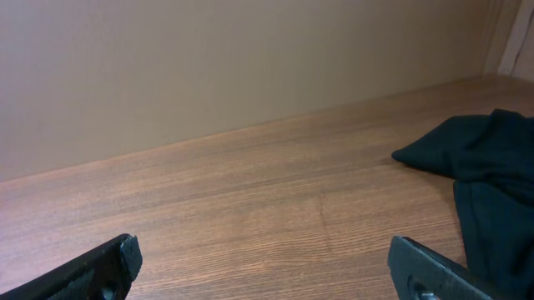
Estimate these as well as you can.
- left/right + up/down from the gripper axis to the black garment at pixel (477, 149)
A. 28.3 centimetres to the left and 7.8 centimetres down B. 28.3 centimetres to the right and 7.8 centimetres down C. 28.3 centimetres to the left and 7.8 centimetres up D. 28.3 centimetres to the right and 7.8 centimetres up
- B. 28.3 centimetres to the right and 7.8 centimetres down
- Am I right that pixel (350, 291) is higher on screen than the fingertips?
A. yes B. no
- B. no
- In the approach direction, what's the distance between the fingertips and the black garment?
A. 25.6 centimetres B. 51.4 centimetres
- A. 25.6 centimetres
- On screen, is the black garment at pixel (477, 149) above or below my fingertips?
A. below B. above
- B. above
